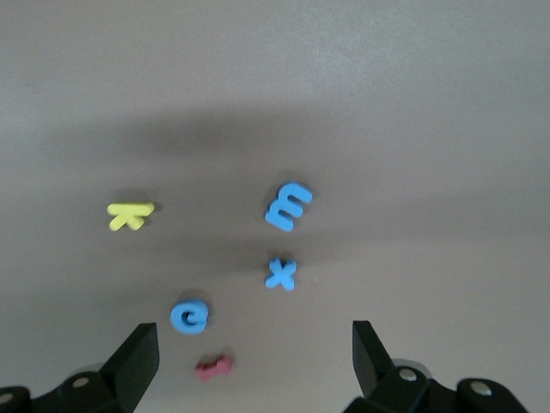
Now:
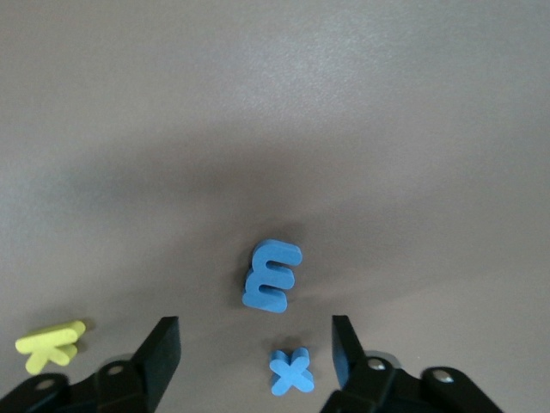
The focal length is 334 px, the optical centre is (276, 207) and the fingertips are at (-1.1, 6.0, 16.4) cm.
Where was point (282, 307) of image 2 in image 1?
[289, 228]
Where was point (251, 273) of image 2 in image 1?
[276, 200]
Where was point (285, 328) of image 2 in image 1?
[286, 243]
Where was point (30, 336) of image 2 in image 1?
[119, 204]
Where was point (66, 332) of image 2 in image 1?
[143, 207]
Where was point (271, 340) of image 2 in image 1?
[275, 249]
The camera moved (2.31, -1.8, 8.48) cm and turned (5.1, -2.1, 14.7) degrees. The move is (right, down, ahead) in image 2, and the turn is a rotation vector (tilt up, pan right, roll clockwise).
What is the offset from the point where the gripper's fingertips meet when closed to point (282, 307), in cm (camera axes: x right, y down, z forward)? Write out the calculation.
In image 1: (289, 228)
Lens distortion: small
Without the rotation = (289, 228) rotated by (-5.1, 2.1, -14.7) degrees = (310, 252)
Shift in y = 252 − 307 = -55 px
Pixels from centre = 252 − 207 = 45 px
Depth = (focal length × move down − pixels from centre × move ahead) ÷ shift = (334 × (-1.8) − 45 × 8.48) ÷ (-55) = (-601.2 − 381.6) ÷ (-55) = -982.8 ÷ (-55) = 17.9 cm
Right of the camera = (x − centre x) × depth ÷ focal length = (282 − 276) × 17.9 ÷ 334 = 0.3 cm
Down from the camera = (y − centre y) × depth ÷ focal length = (307 − 207) × 17.9 ÷ 334 = 5.4 cm
Offset = (right, down, depth) − fingertips = (0.3, 5.4, 17.9) − (-1.1, 6.0, 16.4) = (1.4, -0.6, 1.5) cm
Between the fingers? no
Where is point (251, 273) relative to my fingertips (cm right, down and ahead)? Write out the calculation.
In image 1: (276, 200)
Lens distortion: small
Without the rotation = (276, 200) rotated by (-5.1, 2.1, -14.7) degrees = (290, 228)
Shift in y = 228 − 273 = -45 px
Pixels from centre = 228 − 207 = 21 px
Depth = (focal length × move down − pixels from centre × move ahead) ÷ shift = (334 × (-1.8) − 21 × 8.48) ÷ (-45) = (-601.2 − 178.08) ÷ (-45) = -779.28 ÷ (-45) = 17.3 cm
Right of the camera = (x − centre x) × depth ÷ focal length = (251 − 276) × 17.3 ÷ 334 = -1.3 cm
Down from the camera = (y − centre y) × depth ÷ focal length = (273 − 207) × 17.3 ÷ 334 = 3.4 cm
Offset = (right, down, depth) − fingertips = (-1.3, 3.4, 17.3) − (-1.1, 6.0, 16.4) = (-0.2, -2.6, 0.9) cm
Between the fingers? no
